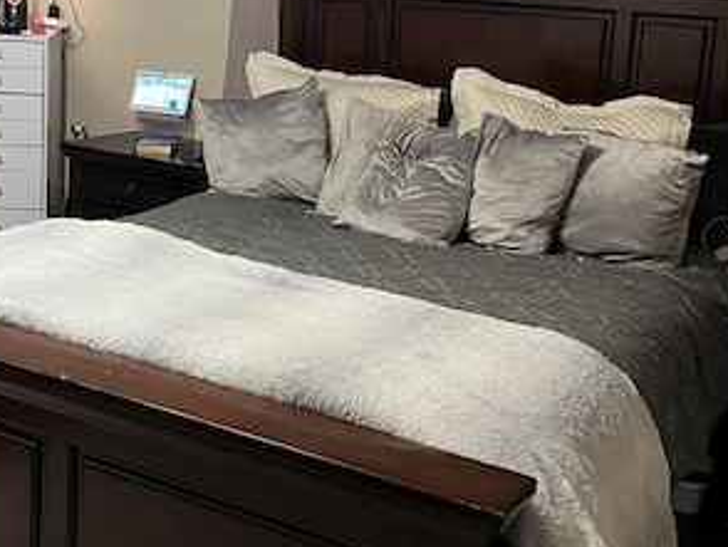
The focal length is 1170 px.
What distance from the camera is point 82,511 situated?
2185 mm

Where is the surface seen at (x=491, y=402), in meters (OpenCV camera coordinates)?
(0.22, 0.22, 2.08)

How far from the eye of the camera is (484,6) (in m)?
3.79

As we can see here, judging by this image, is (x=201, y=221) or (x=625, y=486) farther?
(x=201, y=221)

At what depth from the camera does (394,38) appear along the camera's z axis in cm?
395

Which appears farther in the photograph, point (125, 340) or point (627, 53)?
point (627, 53)

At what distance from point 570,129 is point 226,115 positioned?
3.50ft

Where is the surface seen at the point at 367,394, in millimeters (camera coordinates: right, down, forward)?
(4, 206, 2055)

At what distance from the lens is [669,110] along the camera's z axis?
11.1 ft

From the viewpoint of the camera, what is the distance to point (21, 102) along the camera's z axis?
4.44 meters

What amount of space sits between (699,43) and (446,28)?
79 centimetres

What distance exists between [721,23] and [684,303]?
40.1 inches

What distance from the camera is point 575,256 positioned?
10.5 ft

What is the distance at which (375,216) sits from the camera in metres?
3.28

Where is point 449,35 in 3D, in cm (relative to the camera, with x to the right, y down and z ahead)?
(28, -78, 386)

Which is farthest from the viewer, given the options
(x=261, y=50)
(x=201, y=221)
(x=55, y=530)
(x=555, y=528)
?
(x=261, y=50)

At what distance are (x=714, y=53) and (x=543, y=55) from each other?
0.51 m

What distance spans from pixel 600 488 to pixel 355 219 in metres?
1.42

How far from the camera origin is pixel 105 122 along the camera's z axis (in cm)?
484

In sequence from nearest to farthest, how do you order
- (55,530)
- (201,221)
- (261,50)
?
(55,530), (201,221), (261,50)

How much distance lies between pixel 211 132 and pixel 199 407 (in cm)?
185

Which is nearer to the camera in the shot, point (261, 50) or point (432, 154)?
point (432, 154)

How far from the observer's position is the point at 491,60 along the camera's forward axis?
3806 millimetres
